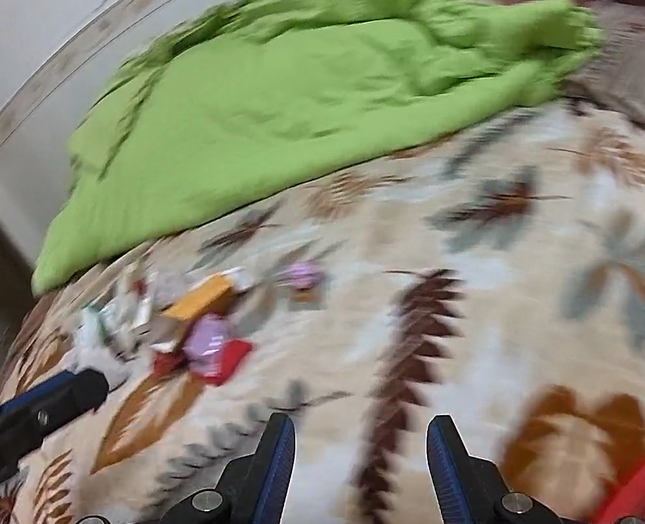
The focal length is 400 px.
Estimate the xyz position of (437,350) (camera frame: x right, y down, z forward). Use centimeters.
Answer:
(8.2, 6.3, 27.6)

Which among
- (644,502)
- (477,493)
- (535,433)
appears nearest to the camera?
(477,493)

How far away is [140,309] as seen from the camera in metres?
0.442

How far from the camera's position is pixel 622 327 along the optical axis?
0.219 metres

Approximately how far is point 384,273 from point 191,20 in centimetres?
81.4

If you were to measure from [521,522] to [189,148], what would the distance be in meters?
0.776

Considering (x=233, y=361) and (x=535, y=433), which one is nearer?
(x=535, y=433)

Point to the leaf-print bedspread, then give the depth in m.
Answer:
[497, 233], 0.359 m

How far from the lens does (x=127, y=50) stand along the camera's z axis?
3.039 ft

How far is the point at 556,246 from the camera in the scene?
0.308m

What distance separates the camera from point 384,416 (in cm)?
25.1

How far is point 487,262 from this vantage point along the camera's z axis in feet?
1.086

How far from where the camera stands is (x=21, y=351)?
0.667 meters

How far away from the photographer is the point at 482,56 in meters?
0.584

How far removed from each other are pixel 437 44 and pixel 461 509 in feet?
2.492

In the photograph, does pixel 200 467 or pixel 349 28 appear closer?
pixel 200 467

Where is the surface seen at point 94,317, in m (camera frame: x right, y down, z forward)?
(-0.268, 0.055, 0.415)

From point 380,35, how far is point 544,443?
740 millimetres
